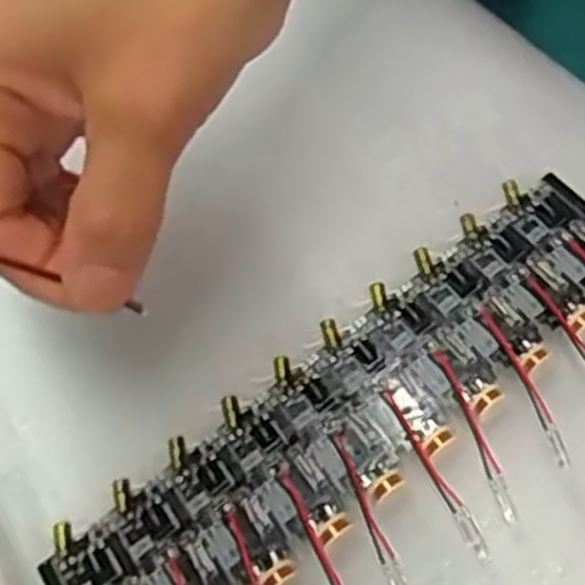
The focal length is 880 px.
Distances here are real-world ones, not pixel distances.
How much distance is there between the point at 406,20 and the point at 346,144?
0.053 metres

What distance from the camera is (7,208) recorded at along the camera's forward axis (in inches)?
7.88

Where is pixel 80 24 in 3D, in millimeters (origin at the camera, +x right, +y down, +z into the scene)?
(-42, -55, 183)

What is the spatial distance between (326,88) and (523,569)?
0.504 feet

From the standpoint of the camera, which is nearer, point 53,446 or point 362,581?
point 362,581

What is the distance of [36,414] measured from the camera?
0.797ft

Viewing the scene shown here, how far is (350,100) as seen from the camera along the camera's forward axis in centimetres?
27.3

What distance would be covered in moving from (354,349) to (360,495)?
0.037 m

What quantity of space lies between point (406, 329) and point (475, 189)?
4.9 centimetres

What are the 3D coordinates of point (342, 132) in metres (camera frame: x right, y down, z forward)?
(0.016, -0.049, 0.268)

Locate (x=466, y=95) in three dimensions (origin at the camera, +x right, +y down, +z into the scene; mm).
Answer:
(54, -61, 264)

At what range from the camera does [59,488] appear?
9.27 inches

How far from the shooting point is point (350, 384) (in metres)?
0.226

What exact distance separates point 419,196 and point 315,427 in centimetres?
7.4

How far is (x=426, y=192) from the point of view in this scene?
25.2 centimetres

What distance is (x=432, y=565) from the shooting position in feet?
0.682

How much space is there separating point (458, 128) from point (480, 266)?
0.164 feet

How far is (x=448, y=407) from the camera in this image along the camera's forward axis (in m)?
0.217

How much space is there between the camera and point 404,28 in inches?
11.11
